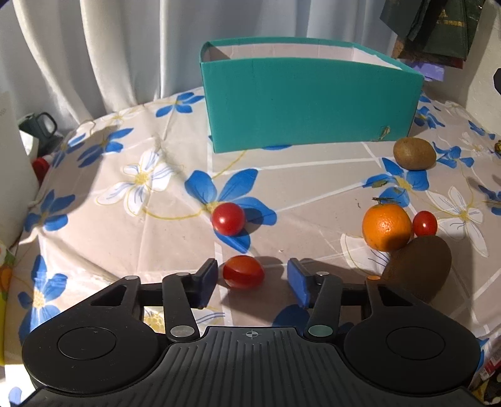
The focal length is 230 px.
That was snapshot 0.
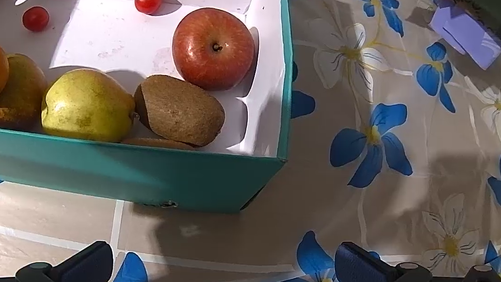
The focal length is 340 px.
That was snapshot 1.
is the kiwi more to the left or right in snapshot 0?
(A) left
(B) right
(B)
